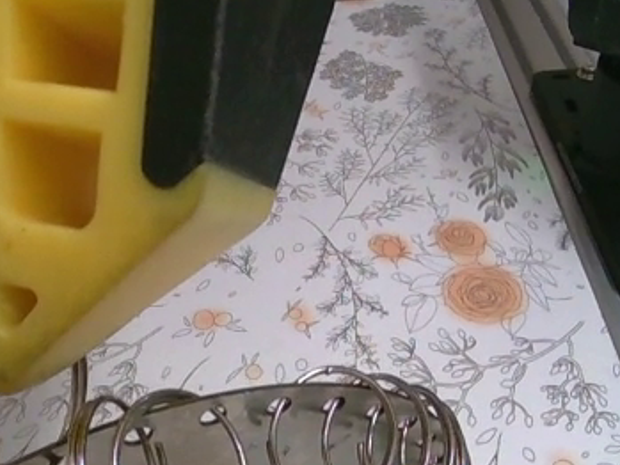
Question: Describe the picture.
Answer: A yellow and black gripper part hangs over a white surface with grey plants and orange flowers, with a silvery object with many rings at the bottom and a dark object at the right edge.

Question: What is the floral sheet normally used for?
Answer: It is normally used to cover and decorate a surface.

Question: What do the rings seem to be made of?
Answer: They seem to be made of shiny metal.

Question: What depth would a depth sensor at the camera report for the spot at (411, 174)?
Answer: About 42.5 centimetres

